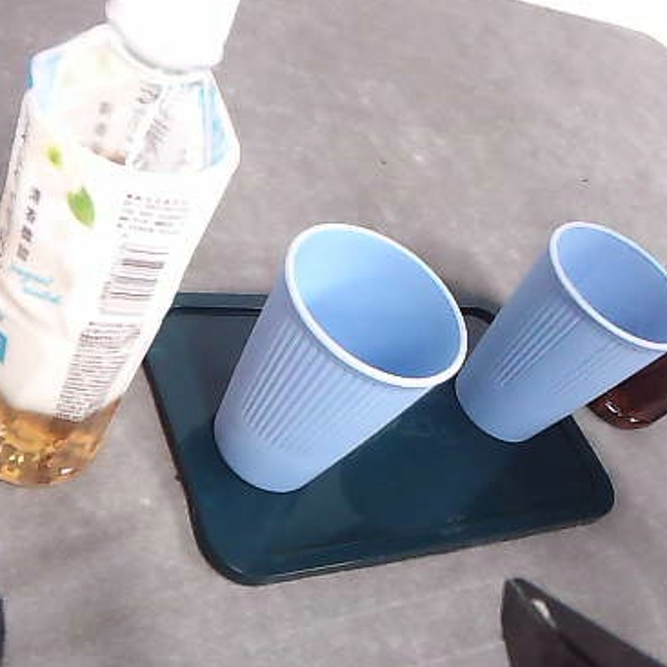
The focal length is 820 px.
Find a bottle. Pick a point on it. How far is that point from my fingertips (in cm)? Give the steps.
Where the fingertips would meet: pixel (261, 608), depth ≈ 12.3 cm
Bottle: pixel (122, 164), depth ≈ 23.3 cm
Ahead = object depth − fingertip depth = 23.3 − 12.3 = 11.0 cm
Right of the fingertips ≈ -3.8 cm
Down from the fingertips ≈ -9.9 cm
Distance = √(ahead² + right² + down²) = √(11.0² + (-3.8)² + (-9.9)²) = 15.3 cm
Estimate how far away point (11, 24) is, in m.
0.54
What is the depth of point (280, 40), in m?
0.67
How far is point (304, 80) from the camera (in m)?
0.65
